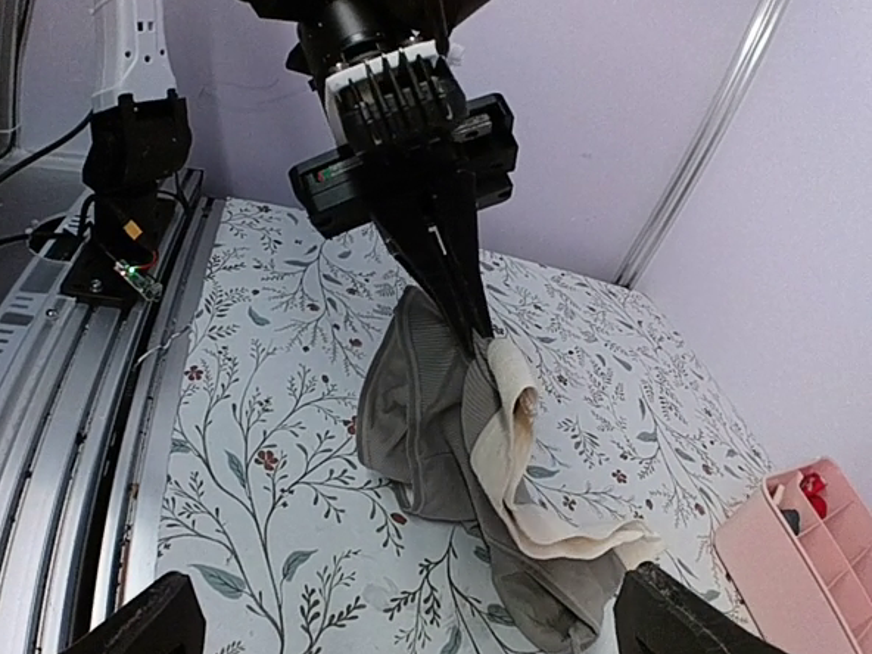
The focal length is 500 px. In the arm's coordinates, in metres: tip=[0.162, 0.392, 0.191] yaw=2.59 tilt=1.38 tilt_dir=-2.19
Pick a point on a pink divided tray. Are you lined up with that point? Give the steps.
Pink divided tray: at (804, 585)
Spot straight below the gripper: below the image
Gap right in the image: about 0.381 m
Gap up in the image: about 0.065 m
Image right, in the arm's axes = (cos(yaw), sin(yaw)) = (cos(2.59), sin(2.59)) = (-0.852, 0.524)
Image up, in the arm's axes = (-sin(yaw), cos(yaw)) = (-0.524, -0.852)
Move = gap right * image right + gap up * image up = 0.381 * (-0.852, 0.524) + 0.065 * (-0.524, -0.852) = (-0.359, 0.144) m
Goal = tip + move = (0.162, 0.392) + (-0.359, 0.144) = (-0.197, 0.536) m
Distance to move = sqrt((-0.359)^2 + 0.144^2) = 0.387 m
Lined up (within 0.02 m)? 0.387 >= 0.02, so no
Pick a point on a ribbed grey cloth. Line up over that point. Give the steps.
Ribbed grey cloth: at (427, 399)
Spot straight below the gripper: below the image
Gap right in the image: about 0.039 m
Gap up in the image: about 0.153 m
Image right, in the arm's axes = (cos(yaw), sin(yaw)) = (cos(2.59), sin(2.59)) = (-0.852, 0.524)
Image up, in the arm's axes = (-sin(yaw), cos(yaw)) = (-0.524, -0.852)
Move = gap right * image right + gap up * image up = 0.039 * (-0.852, 0.524) + 0.153 * (-0.524, -0.852) = (-0.113, -0.110) m
Goal = tip + move = (0.162, 0.392) + (-0.113, -0.110) = (0.049, 0.282) m
Distance to move = sqrt((-0.113)^2 + (-0.110)^2) = 0.158 m
Lined up before moving (within 0.02 m)? 0.158 >= 0.02, so no
